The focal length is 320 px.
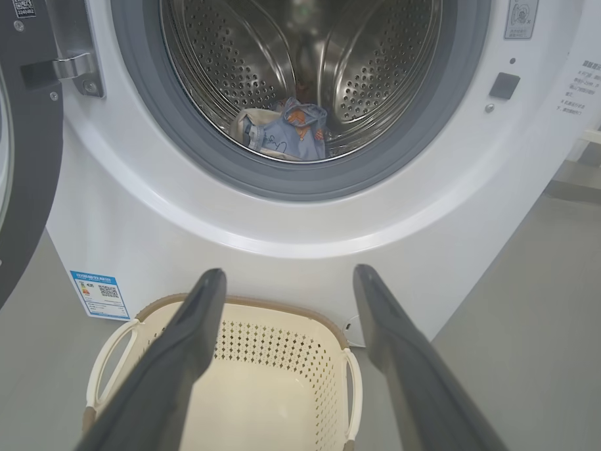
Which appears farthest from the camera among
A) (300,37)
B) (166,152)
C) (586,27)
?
(300,37)

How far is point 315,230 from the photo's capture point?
0.404 m

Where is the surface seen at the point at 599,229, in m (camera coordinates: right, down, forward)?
(0.966, 0.014, 1.020)

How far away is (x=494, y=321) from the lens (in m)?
0.659

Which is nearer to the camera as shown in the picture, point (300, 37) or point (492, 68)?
point (492, 68)

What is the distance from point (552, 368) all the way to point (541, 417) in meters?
0.118

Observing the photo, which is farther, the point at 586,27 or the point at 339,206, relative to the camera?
the point at 339,206

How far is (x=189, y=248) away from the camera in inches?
15.98

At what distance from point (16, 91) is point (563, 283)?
104.6 centimetres

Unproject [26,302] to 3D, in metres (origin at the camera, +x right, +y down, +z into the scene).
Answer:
(-0.469, 0.132, 0.537)

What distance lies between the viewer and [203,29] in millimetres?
510

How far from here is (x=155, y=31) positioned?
0.927 feet

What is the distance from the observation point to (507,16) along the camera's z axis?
9.98 inches

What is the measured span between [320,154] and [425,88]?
0.636ft

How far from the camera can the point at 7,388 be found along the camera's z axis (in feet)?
1.424

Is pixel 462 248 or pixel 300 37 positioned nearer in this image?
pixel 462 248

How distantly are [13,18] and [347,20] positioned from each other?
0.481 metres

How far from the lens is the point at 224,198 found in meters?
0.378

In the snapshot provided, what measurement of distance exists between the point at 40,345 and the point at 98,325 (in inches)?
3.22

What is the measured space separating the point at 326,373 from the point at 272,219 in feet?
0.754

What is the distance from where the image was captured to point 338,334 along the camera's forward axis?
0.422m

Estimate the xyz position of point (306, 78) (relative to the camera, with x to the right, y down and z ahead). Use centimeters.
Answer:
(1.1, -28.3, 61.5)

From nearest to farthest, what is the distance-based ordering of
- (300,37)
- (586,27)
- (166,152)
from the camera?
1. (586,27)
2. (166,152)
3. (300,37)
